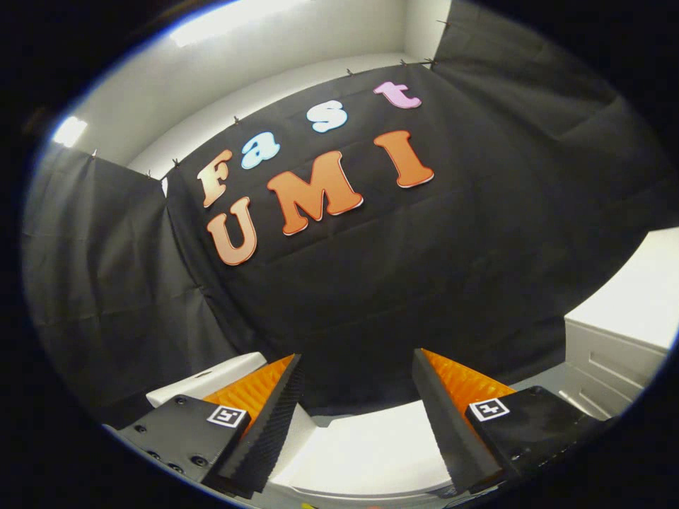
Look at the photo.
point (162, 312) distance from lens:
0.91 metres
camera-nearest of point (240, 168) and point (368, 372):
point (368, 372)
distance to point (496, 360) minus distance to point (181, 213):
-0.49 metres
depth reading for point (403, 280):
0.95 metres
